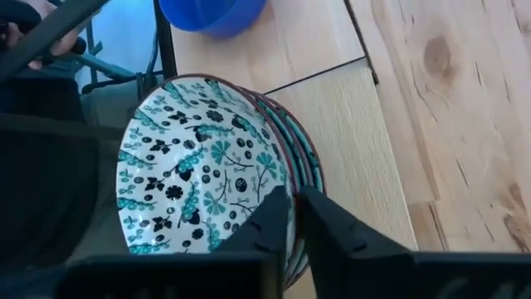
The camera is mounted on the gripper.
Prompt: Tell me the sideways offset of the patterned bowl near (203,163) relative to the end effector.
Response: 5.0 centimeters left.

Prompt: In gripper-forward terms, how far away is the patterned bowl near (203,163) from the tips?
Response: 5.2 centimeters.

